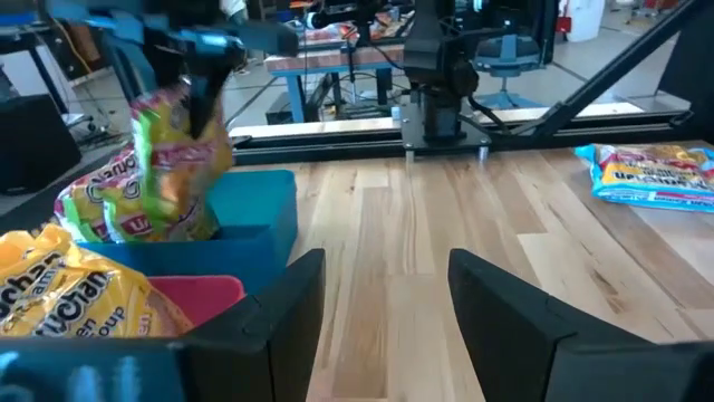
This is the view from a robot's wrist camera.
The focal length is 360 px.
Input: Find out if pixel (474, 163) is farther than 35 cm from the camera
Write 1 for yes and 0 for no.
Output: 1
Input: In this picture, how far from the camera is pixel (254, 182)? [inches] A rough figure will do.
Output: ~16 in.
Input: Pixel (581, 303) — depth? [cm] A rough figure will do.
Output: ~29 cm.
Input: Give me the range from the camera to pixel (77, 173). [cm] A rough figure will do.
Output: ~276 cm.
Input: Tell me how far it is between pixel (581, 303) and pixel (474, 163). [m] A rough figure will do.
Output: ~0.26 m.
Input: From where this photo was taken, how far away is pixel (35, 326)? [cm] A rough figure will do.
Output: ~20 cm.
